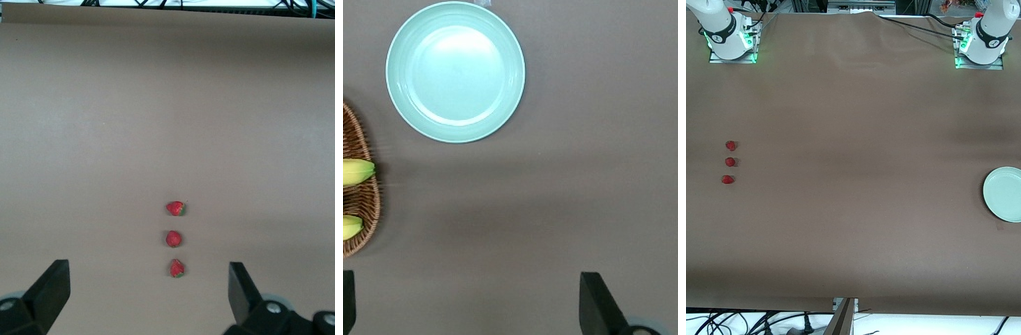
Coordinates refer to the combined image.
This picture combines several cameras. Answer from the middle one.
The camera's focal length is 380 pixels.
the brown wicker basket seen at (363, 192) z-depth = 576 mm.
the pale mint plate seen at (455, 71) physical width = 199 mm.
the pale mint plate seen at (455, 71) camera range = 553 mm.
